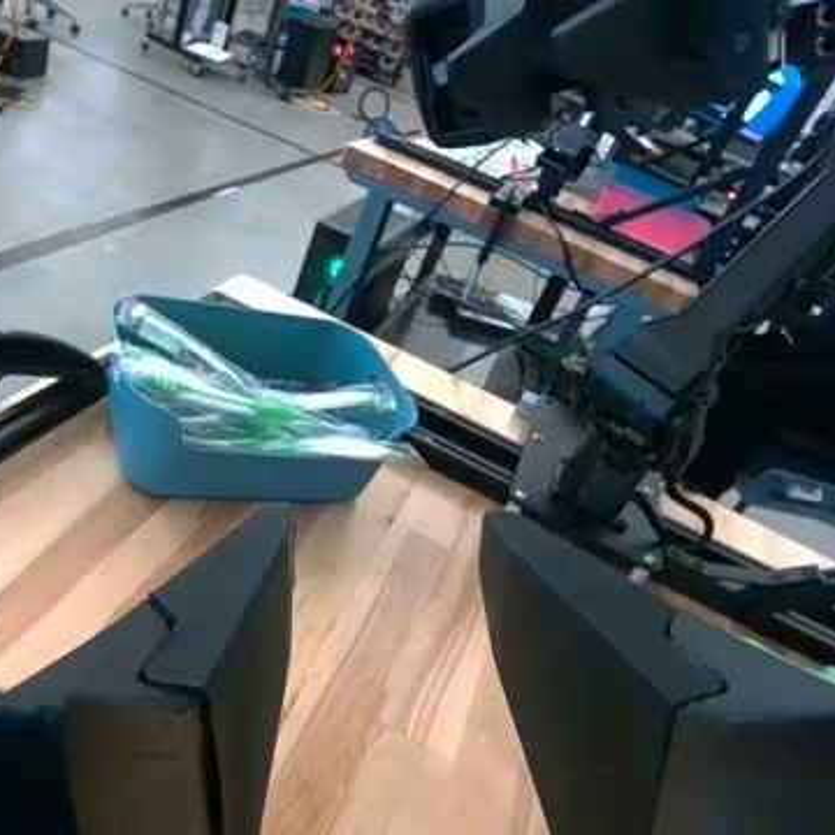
**Question:** How far do the fingertips need to slide left or right to match up with the blue tub located at <249, 400>? Round it. Answer in a sentence.
**Answer:** The arm's lateral step to align the jaws with the blue tub located at <249, 400> is 6 cm left.

**Question:** How far forward of the tool tip is the blue tub located at <249, 400>, along the tool axis? Round it. Answer in a sentence.
**Answer:** Moving straight along its axis, the tool tip reaches the level of the blue tub located at <249, 400> after 38 cm.

